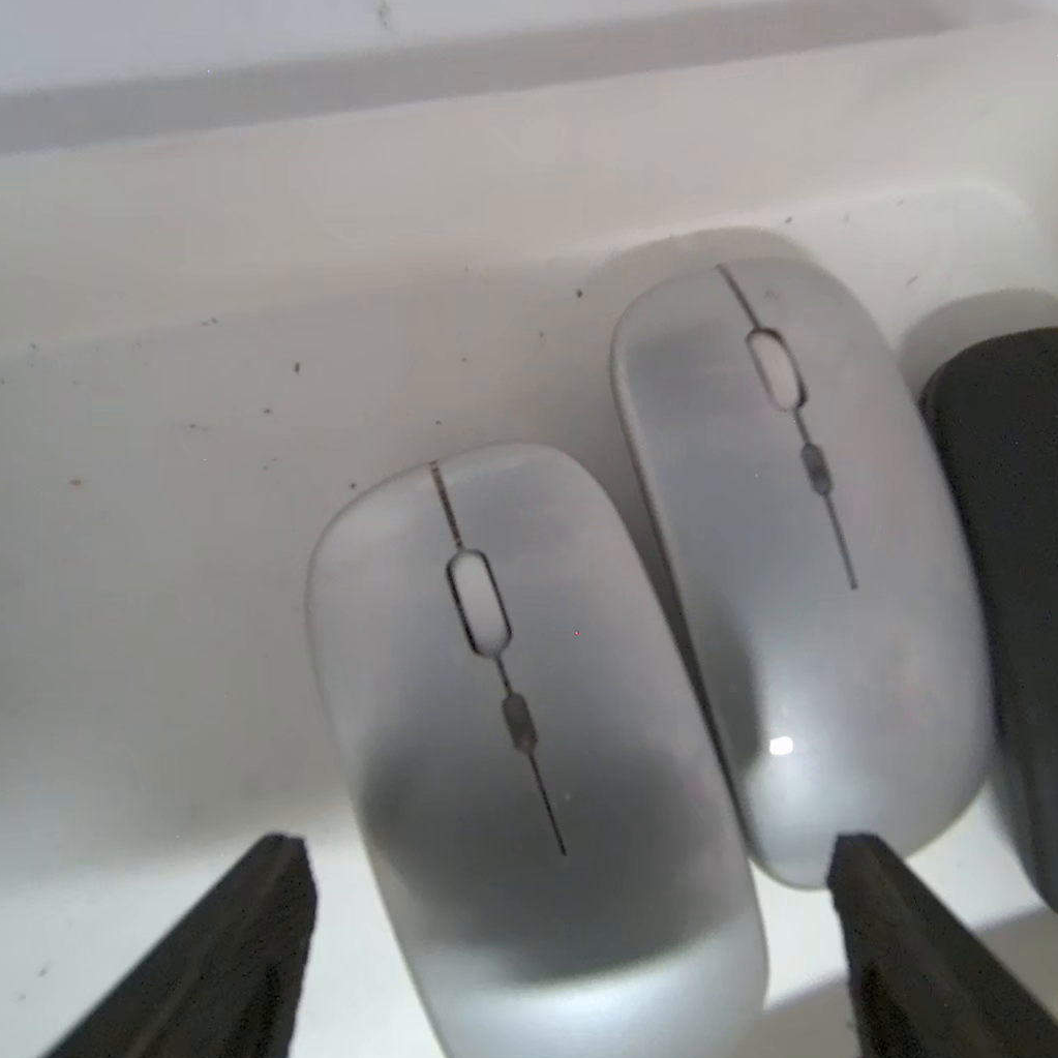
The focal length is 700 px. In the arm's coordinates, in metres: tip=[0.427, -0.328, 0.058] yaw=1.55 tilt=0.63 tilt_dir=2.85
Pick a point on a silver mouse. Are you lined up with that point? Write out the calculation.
Silver mouse: pixel (518, 726)
Where the gripper would land if it went straight down: (567, 839)
Offset right in the picture ≈ -0.007 m
Offset up in the picture ≈ 0.016 m
Picture right, in the arm's axes = (cos(yaw), sin(yaw)) = (cos(1.55), sin(1.55)) = (0.021, 1.000)
Picture up, in the arm's axes = (-sin(yaw), cos(yaw)) = (-1.000, 0.021)
Move = offset right × picture right + offset up × picture up = -0.007 × (0.021, 1.000) + 0.016 × (-1.000, 0.021) = (-0.016, -0.007) m
New position = tip + move = (0.427, -0.328) + (-0.016, -0.007) = (0.411, -0.335) m
Distance to move = √((-0.016)² + (-0.007)²) = 0.017 m
Lined up (within 0.02 m)? 0.017 < 0.02, so yes
